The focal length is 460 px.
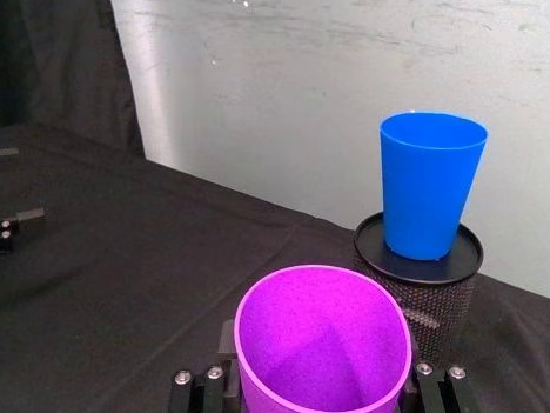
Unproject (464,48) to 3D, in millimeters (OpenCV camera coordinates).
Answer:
(264, -219, 626)

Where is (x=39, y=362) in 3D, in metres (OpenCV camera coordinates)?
(-0.177, 0.117, 0.354)

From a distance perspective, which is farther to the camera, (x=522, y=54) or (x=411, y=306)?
(x=522, y=54)

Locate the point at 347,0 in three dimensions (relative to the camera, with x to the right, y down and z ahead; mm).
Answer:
(111, -315, 690)

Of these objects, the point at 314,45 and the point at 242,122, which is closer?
the point at 314,45

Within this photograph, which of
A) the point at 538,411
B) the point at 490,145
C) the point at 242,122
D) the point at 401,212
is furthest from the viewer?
the point at 242,122

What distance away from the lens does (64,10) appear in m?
0.826

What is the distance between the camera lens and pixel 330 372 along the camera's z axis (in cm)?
17.3

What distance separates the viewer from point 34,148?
709 mm

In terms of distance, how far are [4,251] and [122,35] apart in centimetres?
79.4

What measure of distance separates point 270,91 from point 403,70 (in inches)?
10.17

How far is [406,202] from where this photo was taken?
11.01 inches

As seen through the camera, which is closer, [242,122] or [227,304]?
[227,304]

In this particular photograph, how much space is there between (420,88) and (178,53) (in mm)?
509

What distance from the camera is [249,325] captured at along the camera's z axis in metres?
0.156

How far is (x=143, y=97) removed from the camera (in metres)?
1.056

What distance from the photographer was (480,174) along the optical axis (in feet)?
2.269

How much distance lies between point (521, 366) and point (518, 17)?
17.62 inches

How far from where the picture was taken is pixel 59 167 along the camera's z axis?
649 millimetres

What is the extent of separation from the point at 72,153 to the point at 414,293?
0.576 meters

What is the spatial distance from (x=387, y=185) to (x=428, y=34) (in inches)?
17.76

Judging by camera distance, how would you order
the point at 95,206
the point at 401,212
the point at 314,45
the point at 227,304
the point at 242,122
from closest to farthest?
1. the point at 401,212
2. the point at 227,304
3. the point at 95,206
4. the point at 314,45
5. the point at 242,122

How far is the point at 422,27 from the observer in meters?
0.645
